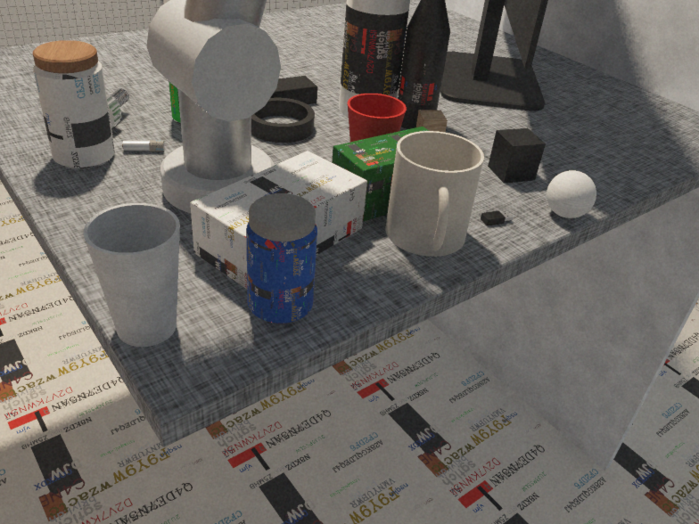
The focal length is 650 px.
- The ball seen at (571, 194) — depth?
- I'd say 0.753 meters.
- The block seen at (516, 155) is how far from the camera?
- It's 0.825 meters away.
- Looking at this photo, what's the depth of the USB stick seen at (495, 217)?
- It's 0.760 meters away.
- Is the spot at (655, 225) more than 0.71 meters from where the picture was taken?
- yes
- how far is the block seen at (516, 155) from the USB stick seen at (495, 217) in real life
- ~0.114 meters
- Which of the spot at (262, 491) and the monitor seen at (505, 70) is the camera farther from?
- The spot at (262, 491), I'd say.
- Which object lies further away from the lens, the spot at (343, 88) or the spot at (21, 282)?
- Probably the spot at (21, 282).
